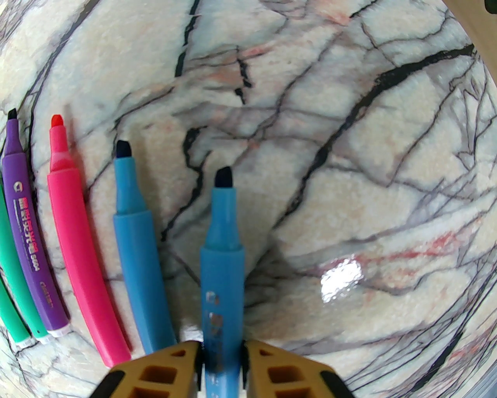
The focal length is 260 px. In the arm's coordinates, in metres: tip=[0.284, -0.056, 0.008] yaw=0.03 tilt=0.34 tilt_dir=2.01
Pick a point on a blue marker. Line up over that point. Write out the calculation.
Blue marker: pixel (133, 224)
Going straight down, the gripper lands at: (229, 331)
Offset right in the image ≈ -0.033 m
Offset up in the image ≈ 0.041 m
Image right, in the arm's axes = (cos(yaw), sin(yaw)) = (cos(0.03), sin(0.03)) = (1.000, 0.030)
Image up, in the arm's axes = (-sin(yaw), cos(yaw)) = (-0.030, 1.000)
Move = offset right * image right + offset up * image up = -0.033 * (1.000, 0.030) + 0.041 * (-0.030, 1.000) = (-0.034, 0.040) m
Target = tip + move = (0.284, -0.056) + (-0.034, 0.040) = (0.250, -0.016) m
Length of the move = sqrt((-0.034)^2 + 0.040^2) = 0.052 m
Lined up before the move (within 0.02 m)? 0.052 >= 0.02, so no
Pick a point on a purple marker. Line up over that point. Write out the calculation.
Purple marker: pixel (23, 223)
Going straight down, the gripper lands at: (229, 331)
Offset right in the image ≈ -0.100 m
Offset up in the image ≈ 0.038 m
Image right, in the arm's axes = (cos(yaw), sin(yaw)) = (cos(0.03), sin(0.03)) = (1.000, 0.030)
Image up, in the arm's axes = (-sin(yaw), cos(yaw)) = (-0.030, 1.000)
Move = offset right * image right + offset up * image up = -0.100 * (1.000, 0.030) + 0.038 * (-0.030, 1.000) = (-0.101, 0.035) m
Target = tip + move = (0.284, -0.056) + (-0.101, 0.035) = (0.183, -0.021) m
Length of the move = sqrt((-0.101)^2 + 0.035^2) = 0.107 m
Lined up before the move (within 0.02 m)? 0.107 >= 0.02, so no
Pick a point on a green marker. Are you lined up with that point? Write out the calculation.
Green marker: pixel (9, 260)
Going straight down, the gripper lands at: (229, 331)
Offset right in the image ≈ -0.124 m
Offset up in the image ≈ 0.015 m
Image right, in the arm's axes = (cos(yaw), sin(yaw)) = (cos(0.03), sin(0.03)) = (1.000, 0.030)
Image up, in the arm's axes = (-sin(yaw), cos(yaw)) = (-0.030, 1.000)
Move = offset right * image right + offset up * image up = -0.124 * (1.000, 0.030) + 0.015 * (-0.030, 1.000) = (-0.124, 0.011) m
Target = tip + move = (0.284, -0.056) + (-0.124, 0.011) = (0.160, -0.045) m
Length of the move = sqrt((-0.124)^2 + 0.011^2) = 0.124 m
Lined up (within 0.02 m)? 0.124 >= 0.02, so no
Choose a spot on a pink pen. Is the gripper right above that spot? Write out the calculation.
Pink pen: pixel (64, 180)
Going straight down, the gripper lands at: (229, 331)
Offset right in the image ≈ -0.066 m
Offset up in the image ≈ 0.057 m
Image right, in the arm's axes = (cos(yaw), sin(yaw)) = (cos(0.03), sin(0.03)) = (1.000, 0.030)
Image up, in the arm's axes = (-sin(yaw), cos(yaw)) = (-0.030, 1.000)
Move = offset right * image right + offset up * image up = -0.066 * (1.000, 0.030) + 0.057 * (-0.030, 1.000) = (-0.068, 0.055) m
Target = tip + move = (0.284, -0.056) + (-0.068, 0.055) = (0.216, -0.001) m
Length of the move = sqrt((-0.068)^2 + 0.055^2) = 0.087 m
Lined up (within 0.02 m)? 0.087 >= 0.02, so no
